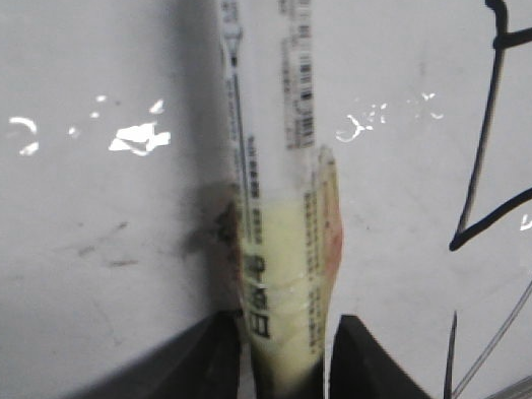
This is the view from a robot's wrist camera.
fingertips—the marker at pixel (289, 234) distance?
Answer:
1.4 inches
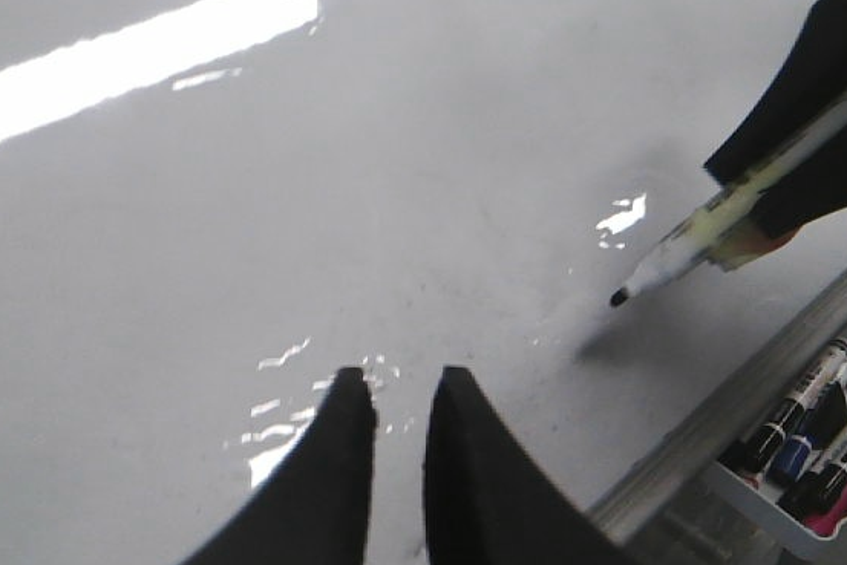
fingertips—the marker at pixel (685, 248) distance?
Answer:
7.3 inches
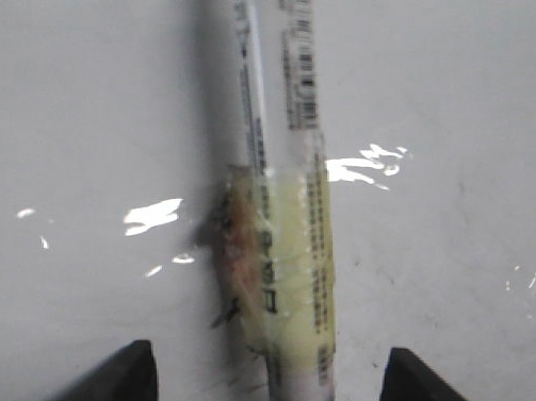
fingertips—the marker at pixel (280, 231) distance?
Answer:
1.4 inches
